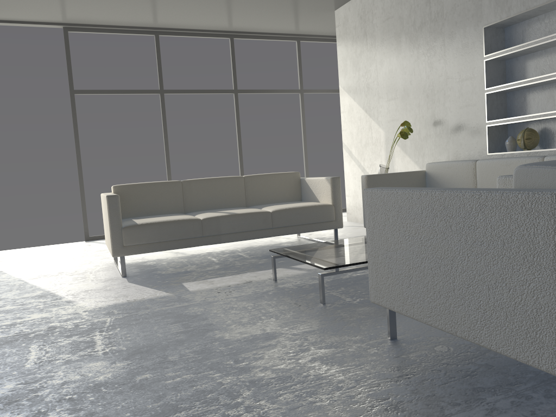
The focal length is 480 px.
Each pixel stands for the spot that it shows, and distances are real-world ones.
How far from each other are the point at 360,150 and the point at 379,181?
1.56 m

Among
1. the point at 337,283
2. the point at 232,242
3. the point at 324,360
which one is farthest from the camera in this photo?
the point at 232,242

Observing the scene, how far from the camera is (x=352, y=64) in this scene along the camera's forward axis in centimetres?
544

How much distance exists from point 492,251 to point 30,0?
5039mm

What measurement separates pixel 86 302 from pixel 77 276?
0.89 m

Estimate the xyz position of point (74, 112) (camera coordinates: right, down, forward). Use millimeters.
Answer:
(-2354, -1116, 5573)

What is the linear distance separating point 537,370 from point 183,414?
110cm

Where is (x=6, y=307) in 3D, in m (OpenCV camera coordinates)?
(-1.58, 0.58, 2.81)

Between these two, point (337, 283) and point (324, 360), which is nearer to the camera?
point (324, 360)

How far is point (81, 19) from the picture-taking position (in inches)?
211

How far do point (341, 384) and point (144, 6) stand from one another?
4.76 m

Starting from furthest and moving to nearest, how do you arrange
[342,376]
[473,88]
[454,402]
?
1. [473,88]
2. [342,376]
3. [454,402]

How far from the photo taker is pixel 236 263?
12.0 ft

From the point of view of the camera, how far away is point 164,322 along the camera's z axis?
230 cm

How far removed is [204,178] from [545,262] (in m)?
3.37

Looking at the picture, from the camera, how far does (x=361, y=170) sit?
18.0 ft

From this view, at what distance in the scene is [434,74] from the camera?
14.0 ft

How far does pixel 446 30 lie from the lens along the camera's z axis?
4.08 m

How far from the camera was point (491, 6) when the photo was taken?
363 cm

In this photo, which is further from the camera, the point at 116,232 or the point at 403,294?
the point at 116,232

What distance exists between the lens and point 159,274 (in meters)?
3.45

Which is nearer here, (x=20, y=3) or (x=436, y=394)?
(x=436, y=394)

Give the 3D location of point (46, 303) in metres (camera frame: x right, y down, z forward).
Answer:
(-1.36, 0.56, 2.84)
